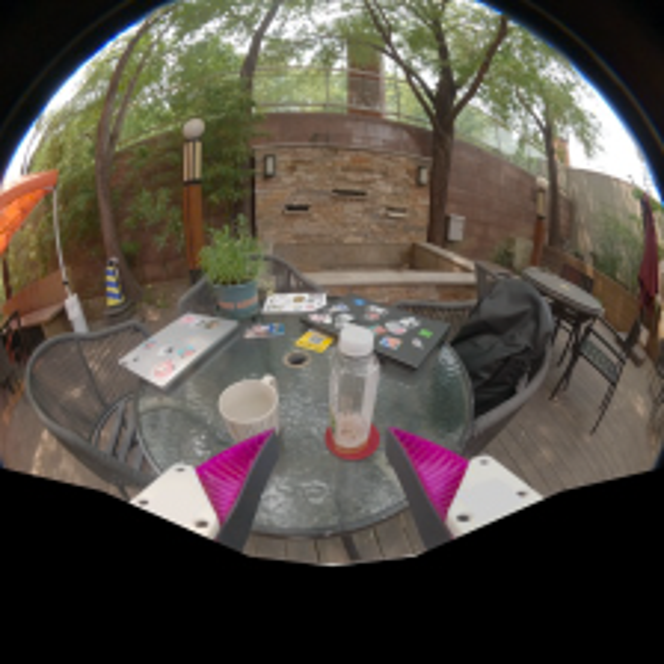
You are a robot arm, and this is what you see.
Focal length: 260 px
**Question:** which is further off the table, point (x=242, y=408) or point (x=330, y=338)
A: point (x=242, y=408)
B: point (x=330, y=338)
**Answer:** A

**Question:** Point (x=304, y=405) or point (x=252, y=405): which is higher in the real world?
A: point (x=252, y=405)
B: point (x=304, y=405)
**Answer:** A

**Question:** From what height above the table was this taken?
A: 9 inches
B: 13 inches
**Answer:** B

